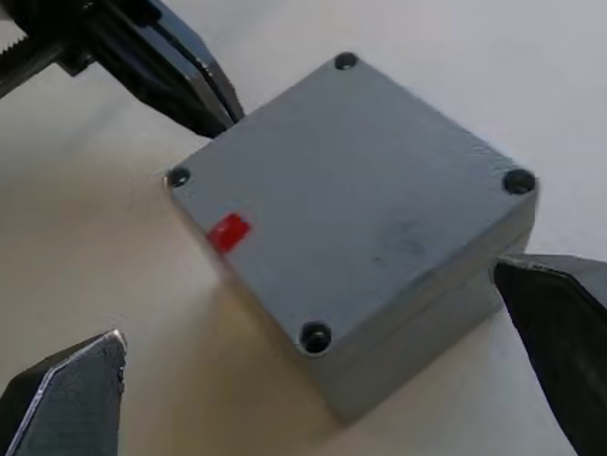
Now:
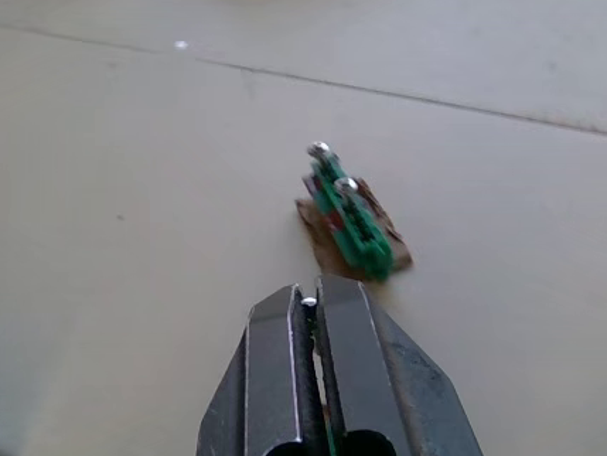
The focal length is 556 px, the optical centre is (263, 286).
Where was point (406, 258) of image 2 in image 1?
out of view
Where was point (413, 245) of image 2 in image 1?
out of view
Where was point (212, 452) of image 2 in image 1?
on the gripper
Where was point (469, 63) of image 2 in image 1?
out of view
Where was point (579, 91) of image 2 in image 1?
out of view
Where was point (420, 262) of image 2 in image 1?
out of view
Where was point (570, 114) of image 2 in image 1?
out of view
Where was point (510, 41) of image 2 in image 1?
out of view
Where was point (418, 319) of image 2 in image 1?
out of view
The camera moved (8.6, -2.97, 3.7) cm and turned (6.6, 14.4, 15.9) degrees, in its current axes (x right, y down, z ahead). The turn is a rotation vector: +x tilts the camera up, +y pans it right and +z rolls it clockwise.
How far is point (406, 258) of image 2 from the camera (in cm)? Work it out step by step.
Same point in image 1: out of view, so can't triangulate
Depth by eye ≈ 16.9 cm
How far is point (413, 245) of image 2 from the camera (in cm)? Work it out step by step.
Same point in image 1: out of view, so can't triangulate
Depth by eye ≈ 17.5 cm
